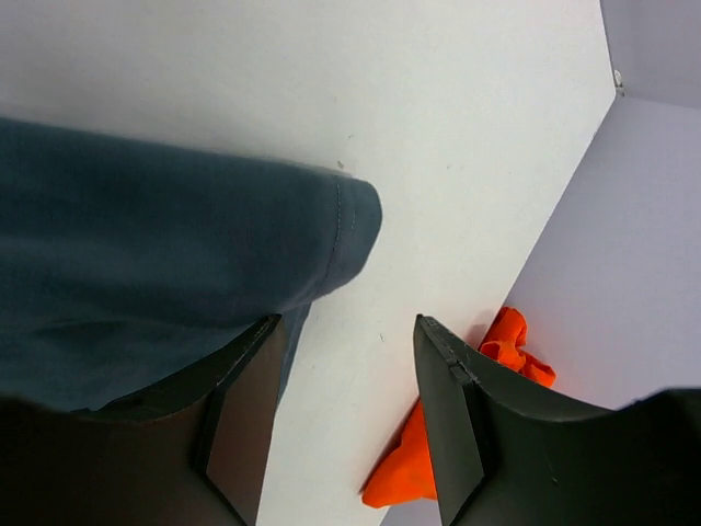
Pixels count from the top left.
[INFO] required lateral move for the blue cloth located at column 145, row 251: left
